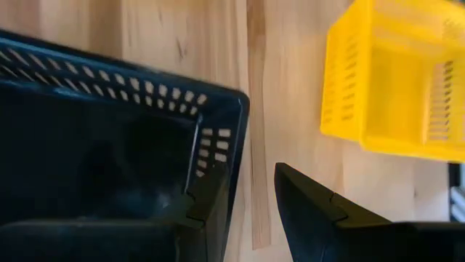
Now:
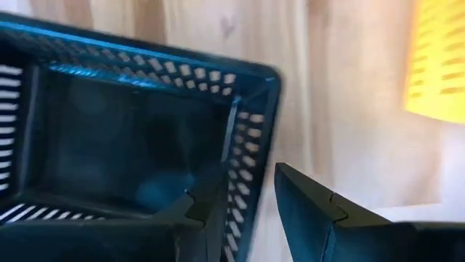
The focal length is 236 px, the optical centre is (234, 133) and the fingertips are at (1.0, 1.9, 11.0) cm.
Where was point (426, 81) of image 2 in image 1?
[334, 110]
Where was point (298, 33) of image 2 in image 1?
[241, 63]
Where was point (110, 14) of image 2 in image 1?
[62, 26]
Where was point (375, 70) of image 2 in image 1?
[300, 100]
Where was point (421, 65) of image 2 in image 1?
[331, 98]
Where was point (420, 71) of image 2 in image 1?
[330, 102]
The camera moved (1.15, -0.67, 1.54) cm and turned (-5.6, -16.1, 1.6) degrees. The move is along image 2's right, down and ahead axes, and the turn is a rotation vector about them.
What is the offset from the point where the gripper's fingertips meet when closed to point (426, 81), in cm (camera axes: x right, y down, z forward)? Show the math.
Match in image 1: (334, 110)
Lens distortion: small
With the camera's turn undone = (334, 110) rotated by (5.6, 16.1, -1.6) degrees = (427, 75)
Shift in y = 75 - 81 = -6 px, too small to triangulate
Estimated depth ≈ 13.5 cm
Right of the camera ≈ 11.2 cm
Down from the camera ≈ -3.0 cm
Offset = (right, down, depth) - fingertips = (11.2, -3.0, 13.5) - (1.0, 1.9, 11.0) = (10.2, -4.9, 2.5) cm
Would the fingertips close on that exact spot? no
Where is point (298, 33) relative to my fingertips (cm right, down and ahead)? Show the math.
Match in image 1: (241, 63)
Lens distortion: small, but there's too little parallax to triangulate reliably
Estimated depth ≈ 14.8 cm
Right of the camera = (x - centre x) · depth / focal length = (298 - 234) · 14.8 / 236 = 4.0 cm
Down from the camera = (y - centre y) · depth / focal length = (33 - 133) · 14.8 / 236 = -6.3 cm
Offset = (right, down, depth) - fingertips = (4.0, -6.3, 14.8) - (1.0, 1.9, 11.0) = (3.0, -8.2, 3.8) cm
Would the fingertips close on that exact spot? no
